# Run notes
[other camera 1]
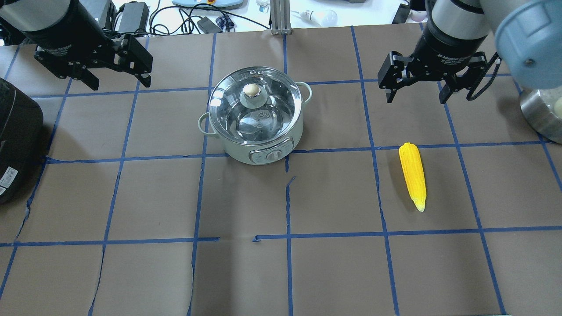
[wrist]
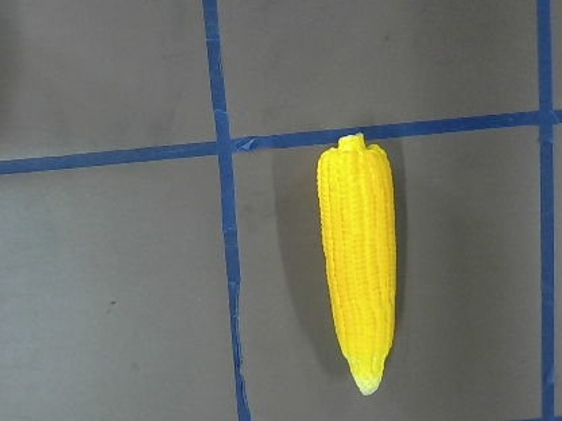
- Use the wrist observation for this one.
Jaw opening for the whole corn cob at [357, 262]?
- 4.9 cm.
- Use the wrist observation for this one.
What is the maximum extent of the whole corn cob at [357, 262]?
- 18.7 cm.
